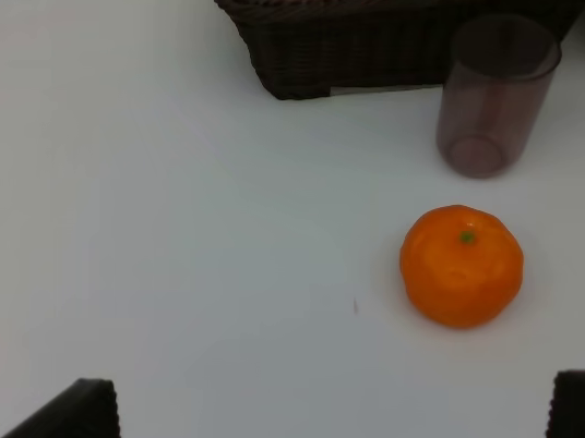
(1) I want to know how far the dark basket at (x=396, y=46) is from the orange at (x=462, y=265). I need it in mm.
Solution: 204 millimetres
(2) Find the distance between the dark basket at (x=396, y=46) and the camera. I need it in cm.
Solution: 51 centimetres
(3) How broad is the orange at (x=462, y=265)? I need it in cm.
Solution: 7 centimetres
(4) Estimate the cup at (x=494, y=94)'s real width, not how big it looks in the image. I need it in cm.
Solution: 7 centimetres
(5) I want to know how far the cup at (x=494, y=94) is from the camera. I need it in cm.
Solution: 43 centimetres
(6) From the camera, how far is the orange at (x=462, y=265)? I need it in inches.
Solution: 15 inches
